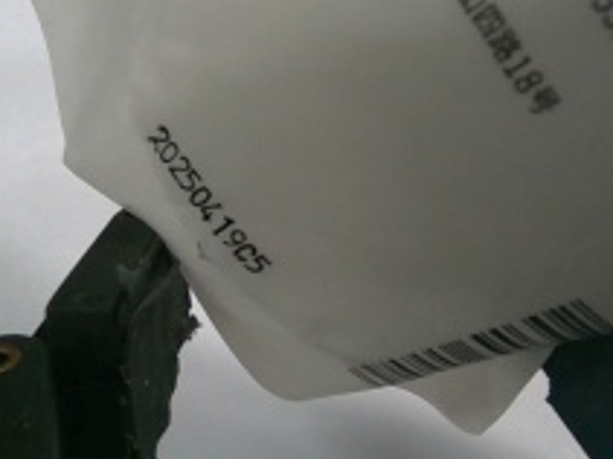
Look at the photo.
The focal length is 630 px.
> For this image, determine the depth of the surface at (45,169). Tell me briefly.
Maybe 219 mm.
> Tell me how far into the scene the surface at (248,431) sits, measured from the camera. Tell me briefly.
Roughly 145 mm from the viewpoint.
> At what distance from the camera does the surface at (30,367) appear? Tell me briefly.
About 65 mm from the camera.
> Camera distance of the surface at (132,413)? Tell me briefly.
It's roughly 73 mm from the lens.
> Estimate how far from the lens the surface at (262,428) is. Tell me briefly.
The camera is 145 mm from the surface at (262,428).
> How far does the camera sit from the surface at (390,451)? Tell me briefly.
Depth: 141 mm.
